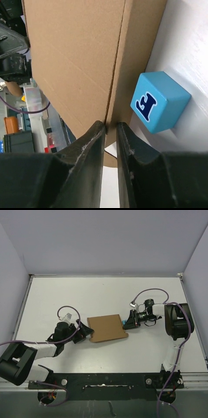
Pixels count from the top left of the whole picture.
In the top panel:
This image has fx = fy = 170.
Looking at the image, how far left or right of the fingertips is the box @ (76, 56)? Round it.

left 3 cm

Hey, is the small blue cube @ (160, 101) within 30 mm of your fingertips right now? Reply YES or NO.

NO

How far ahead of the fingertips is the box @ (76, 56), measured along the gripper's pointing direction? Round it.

5 cm

